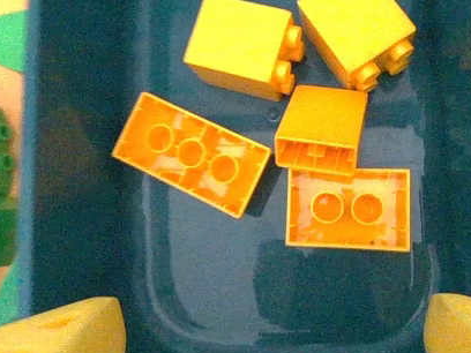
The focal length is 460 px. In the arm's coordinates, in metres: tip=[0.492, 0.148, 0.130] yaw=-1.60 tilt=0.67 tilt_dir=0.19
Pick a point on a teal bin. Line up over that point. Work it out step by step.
Teal bin: pixel (75, 44)
Spot straight below the gripper: (315, 275)
Offset right in the image ≈ -0.092 m
Offset up in the image ≈ 0.095 m
Image right, in the arm's axes = (cos(yaw), sin(yaw)) = (cos(-1.60), sin(-1.60)) = (-0.029, -1.000)
Image up, in the arm's axes = (-sin(yaw), cos(yaw)) = (1.000, -0.029)
Move = offset right × image right + offset up × image up = -0.092 × (-0.029, -1.000) + 0.095 × (1.000, -0.029) = (0.098, 0.089) m
Target = tip + move = (0.492, 0.148) + (0.098, 0.089) = (0.590, 0.237) m
Distance to move = √(0.098² + 0.089²) = 0.132 m
Lined up to begin with (within 0.02 m)? 0.132 ≥ 0.02, so no
